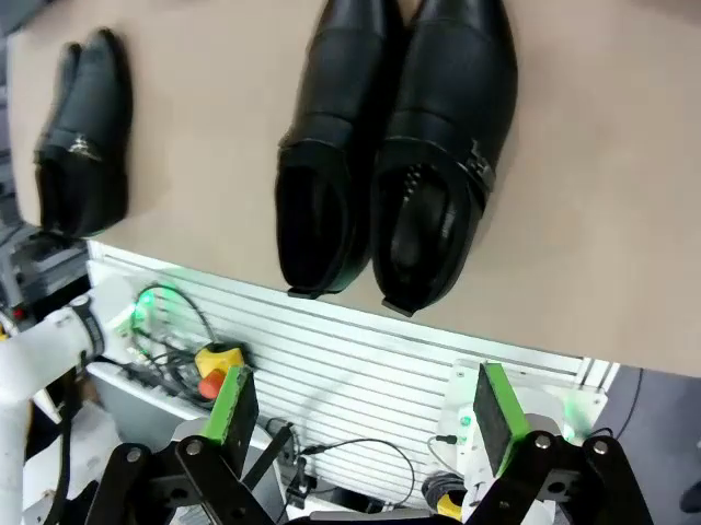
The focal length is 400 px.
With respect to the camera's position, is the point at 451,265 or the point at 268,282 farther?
the point at 268,282

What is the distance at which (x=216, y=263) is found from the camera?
1.488 ft

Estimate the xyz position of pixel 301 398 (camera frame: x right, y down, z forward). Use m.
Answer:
(-0.088, 0.229, 0.680)

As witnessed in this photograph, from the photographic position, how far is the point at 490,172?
24.7cm

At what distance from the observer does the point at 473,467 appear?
42.9 cm

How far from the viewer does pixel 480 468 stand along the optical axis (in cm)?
41.2

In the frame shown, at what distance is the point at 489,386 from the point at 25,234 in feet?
6.151

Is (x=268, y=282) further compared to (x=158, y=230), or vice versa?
(x=158, y=230)

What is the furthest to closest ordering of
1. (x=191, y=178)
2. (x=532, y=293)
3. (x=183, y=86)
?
(x=191, y=178) > (x=183, y=86) > (x=532, y=293)

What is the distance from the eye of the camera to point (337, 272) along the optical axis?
0.953 ft

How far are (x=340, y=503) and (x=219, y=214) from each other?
2.281ft

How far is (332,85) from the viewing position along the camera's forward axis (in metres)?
0.258

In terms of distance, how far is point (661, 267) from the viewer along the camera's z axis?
0.879ft

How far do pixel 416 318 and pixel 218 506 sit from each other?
31.9 cm

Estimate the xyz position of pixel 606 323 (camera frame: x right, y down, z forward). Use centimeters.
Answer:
(23.1, 4.8, 30.6)

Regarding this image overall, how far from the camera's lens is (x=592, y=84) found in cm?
24.2

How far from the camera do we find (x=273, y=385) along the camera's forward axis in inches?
27.34

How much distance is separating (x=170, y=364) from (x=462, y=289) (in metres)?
0.642

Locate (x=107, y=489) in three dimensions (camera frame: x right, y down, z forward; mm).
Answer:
(-59, 53, 73)

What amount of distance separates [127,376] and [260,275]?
0.679 m

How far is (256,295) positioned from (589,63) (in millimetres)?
558

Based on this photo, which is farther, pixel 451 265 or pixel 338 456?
pixel 338 456

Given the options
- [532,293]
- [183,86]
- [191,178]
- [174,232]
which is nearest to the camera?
[532,293]
